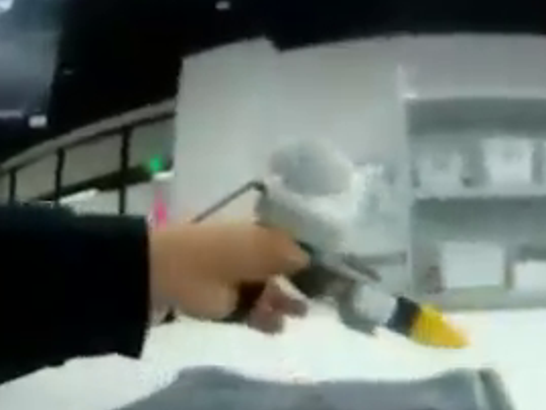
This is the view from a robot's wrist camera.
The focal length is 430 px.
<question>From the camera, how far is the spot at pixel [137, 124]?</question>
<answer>476cm</answer>
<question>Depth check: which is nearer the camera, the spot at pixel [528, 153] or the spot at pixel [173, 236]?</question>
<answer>the spot at pixel [173, 236]</answer>
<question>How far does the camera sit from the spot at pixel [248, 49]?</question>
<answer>384cm</answer>
